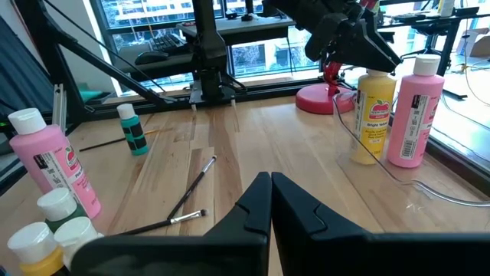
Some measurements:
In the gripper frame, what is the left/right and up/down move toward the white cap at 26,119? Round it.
You'd move 26 cm left and 2 cm down.
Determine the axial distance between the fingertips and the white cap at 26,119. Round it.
17 cm forward.
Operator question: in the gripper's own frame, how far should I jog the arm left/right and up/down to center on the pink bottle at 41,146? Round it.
Go 25 cm left and 5 cm down.
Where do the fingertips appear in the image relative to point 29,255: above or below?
The fingertips appear above point 29,255 in the image.
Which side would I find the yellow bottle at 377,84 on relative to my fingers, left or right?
Right, no doubt.
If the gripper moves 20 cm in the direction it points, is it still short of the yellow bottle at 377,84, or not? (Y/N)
Y
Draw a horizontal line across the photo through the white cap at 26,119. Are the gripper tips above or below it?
In the photo, the gripper tips are below the white cap at 26,119.
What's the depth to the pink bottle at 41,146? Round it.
It's about 28 cm away.
